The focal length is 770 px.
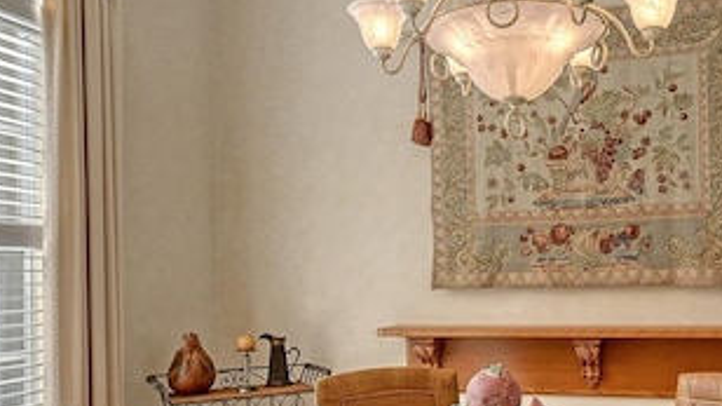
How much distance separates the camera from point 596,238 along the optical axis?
11.1ft

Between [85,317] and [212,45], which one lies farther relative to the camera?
[212,45]

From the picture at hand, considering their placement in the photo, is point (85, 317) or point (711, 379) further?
point (85, 317)

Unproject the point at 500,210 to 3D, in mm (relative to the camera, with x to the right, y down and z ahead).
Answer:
(668, 34, 3602)

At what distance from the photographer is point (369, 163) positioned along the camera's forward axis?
4.00 metres

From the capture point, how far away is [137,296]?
374cm

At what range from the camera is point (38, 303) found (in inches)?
124

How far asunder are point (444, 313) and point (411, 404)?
1.16 meters

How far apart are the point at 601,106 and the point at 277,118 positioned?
174cm

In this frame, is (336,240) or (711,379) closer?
(711,379)

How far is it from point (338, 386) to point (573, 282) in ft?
4.55

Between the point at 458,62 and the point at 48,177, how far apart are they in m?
1.73

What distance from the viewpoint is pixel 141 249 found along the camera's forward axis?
149 inches

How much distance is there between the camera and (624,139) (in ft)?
11.1

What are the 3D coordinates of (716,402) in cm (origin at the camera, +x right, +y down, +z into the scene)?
(107, 60, 217)

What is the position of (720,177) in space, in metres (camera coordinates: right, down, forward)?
(1.56, -0.12, 3.16)

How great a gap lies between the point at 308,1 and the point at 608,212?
197cm

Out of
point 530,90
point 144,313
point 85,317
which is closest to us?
point 530,90

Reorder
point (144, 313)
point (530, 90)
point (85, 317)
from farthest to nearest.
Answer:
1. point (144, 313)
2. point (85, 317)
3. point (530, 90)

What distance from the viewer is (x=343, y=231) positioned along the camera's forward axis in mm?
4035

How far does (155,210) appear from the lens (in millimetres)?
3908

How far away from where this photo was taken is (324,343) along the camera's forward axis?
402 centimetres

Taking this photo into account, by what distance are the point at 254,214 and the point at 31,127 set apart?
1.31m
